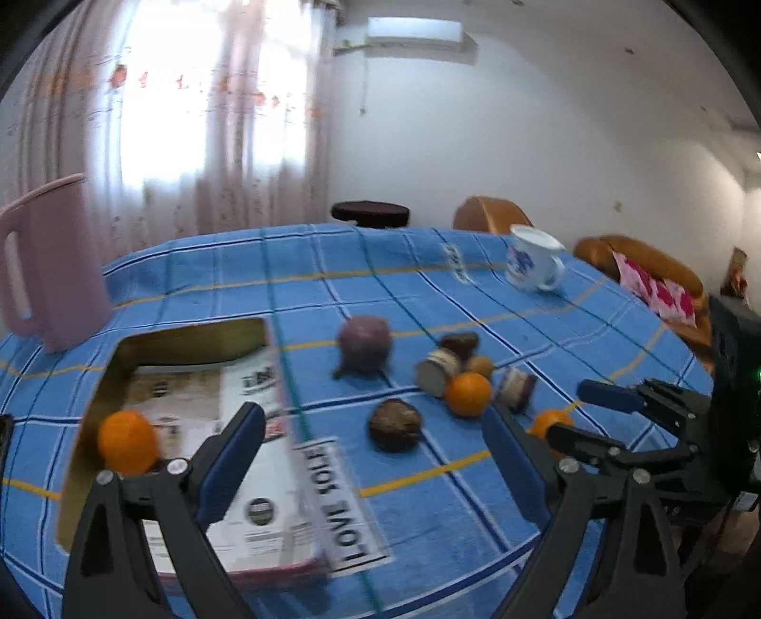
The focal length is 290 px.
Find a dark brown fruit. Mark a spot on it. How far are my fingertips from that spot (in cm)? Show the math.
Where the fingertips would meet: at (371, 401), depth ≈ 13.1 cm
Dark brown fruit: at (395, 424), depth ≈ 18.4 cm
Forward = object depth − fingertip depth = 18.4 − 13.1 = 5.3 cm
Right of the fingertips ≈ 1.5 cm
Down from the fingertips ≈ 3.0 cm
Distance = √(forward² + right² + down²) = √(5.3² + 1.5² + 3.0²) = 6.3 cm
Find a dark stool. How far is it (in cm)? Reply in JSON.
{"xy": [368, 214], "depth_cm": 197.7}
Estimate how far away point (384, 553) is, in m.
0.12
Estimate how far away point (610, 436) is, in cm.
18.5
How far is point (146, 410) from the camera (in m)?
0.18
